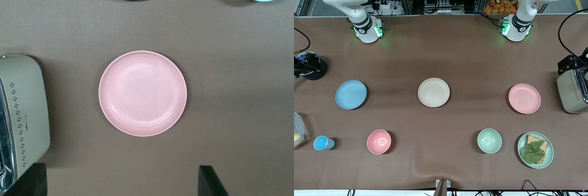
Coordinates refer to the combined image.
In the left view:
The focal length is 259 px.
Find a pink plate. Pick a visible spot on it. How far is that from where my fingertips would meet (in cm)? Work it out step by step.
Where the fingertips would meet: pixel (123, 179), depth ~ 16.4 cm
Pink plate: pixel (143, 93), depth ~ 59.9 cm
Forward = object depth - fingertip depth = 59.9 - 16.4 = 43.5 cm
Right of the fingertips ~ 2.0 cm
Down from the fingertips ~ -3.6 cm
Straight-line distance = sqrt(forward**2 + right**2 + down**2) = sqrt(43.5**2 + 2.0**2 + (-3.6)**2) = 43.7 cm
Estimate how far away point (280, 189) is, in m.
0.617
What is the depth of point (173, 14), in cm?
56.3
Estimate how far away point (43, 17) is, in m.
0.584
